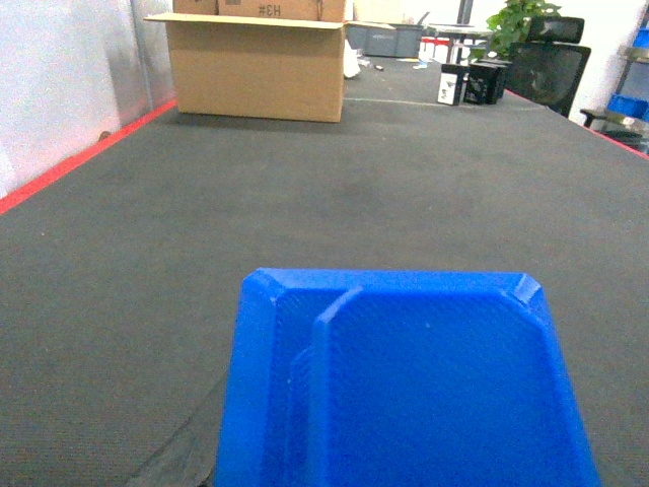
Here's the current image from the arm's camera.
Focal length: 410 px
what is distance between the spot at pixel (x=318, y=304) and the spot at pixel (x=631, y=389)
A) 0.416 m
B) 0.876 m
A) 0.416 m
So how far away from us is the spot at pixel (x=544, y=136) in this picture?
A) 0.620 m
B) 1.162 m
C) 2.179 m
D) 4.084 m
B) 1.162 m
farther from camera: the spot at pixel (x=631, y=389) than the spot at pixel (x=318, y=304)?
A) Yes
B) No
A) Yes
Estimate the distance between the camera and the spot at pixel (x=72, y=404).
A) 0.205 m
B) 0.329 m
B) 0.329 m
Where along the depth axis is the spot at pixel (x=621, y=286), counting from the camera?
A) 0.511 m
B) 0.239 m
A) 0.511 m
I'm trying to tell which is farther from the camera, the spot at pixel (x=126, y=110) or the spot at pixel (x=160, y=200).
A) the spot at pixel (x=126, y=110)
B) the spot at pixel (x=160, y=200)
A) the spot at pixel (x=126, y=110)
